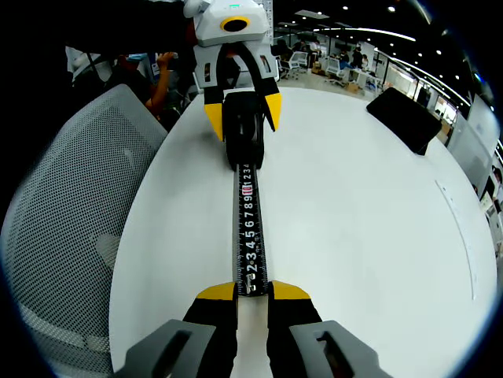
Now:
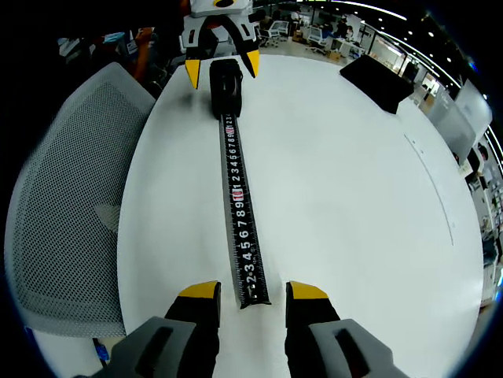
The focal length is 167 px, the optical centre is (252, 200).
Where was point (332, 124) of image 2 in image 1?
[364, 177]
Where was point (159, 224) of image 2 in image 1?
[156, 296]
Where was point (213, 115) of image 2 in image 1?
[228, 163]
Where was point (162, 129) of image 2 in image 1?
[168, 173]
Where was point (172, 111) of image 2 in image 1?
[183, 151]
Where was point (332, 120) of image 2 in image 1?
[365, 171]
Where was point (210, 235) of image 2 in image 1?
hidden
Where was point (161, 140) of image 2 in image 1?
[165, 188]
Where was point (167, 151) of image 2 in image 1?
[170, 204]
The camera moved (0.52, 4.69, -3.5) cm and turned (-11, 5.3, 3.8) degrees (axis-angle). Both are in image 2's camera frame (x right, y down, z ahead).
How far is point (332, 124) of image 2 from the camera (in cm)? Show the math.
Same point in image 1: (364, 177)
Lens distortion: too large to triangulate
Depth ≈ 24.1 cm
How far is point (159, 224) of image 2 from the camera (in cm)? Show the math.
Same point in image 1: (156, 296)
Lens distortion: too large to triangulate
Depth ≈ 16.1 cm
